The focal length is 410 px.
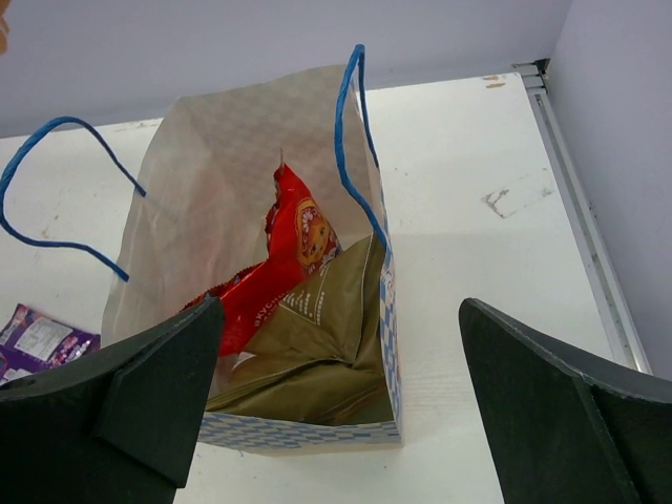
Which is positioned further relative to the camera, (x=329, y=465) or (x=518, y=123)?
(x=518, y=123)

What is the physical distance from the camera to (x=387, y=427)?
25.2cm

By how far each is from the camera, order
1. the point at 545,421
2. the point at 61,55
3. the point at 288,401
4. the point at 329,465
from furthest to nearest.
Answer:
the point at 61,55, the point at 329,465, the point at 288,401, the point at 545,421

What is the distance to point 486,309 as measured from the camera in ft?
0.42

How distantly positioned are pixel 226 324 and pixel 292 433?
0.413 ft

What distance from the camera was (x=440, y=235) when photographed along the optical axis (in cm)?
57.0

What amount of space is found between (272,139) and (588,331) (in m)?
0.42

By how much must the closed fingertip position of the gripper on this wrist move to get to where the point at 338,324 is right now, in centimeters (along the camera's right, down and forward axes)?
(-0.3, 3.0, 15.1)

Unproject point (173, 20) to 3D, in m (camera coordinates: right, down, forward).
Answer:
(-0.261, -0.364, 0.624)

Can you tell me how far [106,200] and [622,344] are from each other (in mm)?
779

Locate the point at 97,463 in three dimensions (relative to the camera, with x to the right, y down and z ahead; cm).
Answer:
(-4.5, 3.7, 7.4)

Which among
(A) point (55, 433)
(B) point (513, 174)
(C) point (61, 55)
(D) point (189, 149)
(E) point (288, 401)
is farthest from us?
(C) point (61, 55)

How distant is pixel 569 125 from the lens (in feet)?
2.12

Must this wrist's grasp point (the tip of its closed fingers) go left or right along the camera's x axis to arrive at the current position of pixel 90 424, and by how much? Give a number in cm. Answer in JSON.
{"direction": "left", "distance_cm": 4.4}

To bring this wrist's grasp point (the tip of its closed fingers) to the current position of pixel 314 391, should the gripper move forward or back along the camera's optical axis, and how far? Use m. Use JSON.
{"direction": "forward", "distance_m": 0.111}

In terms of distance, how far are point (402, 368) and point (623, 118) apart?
0.42m

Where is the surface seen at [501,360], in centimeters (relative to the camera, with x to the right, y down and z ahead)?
(4.2, 2.8, 11.1)

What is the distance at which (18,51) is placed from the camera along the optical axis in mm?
662

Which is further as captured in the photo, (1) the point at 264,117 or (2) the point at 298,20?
(2) the point at 298,20

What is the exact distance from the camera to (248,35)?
649 millimetres

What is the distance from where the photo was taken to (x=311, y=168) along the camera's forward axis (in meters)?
0.43

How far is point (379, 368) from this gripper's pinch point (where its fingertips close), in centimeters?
13.5

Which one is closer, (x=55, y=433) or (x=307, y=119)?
(x=55, y=433)

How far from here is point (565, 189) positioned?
0.59 meters

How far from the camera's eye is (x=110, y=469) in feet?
0.26

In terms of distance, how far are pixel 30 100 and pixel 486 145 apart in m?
0.81

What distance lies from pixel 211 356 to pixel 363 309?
16.2 centimetres
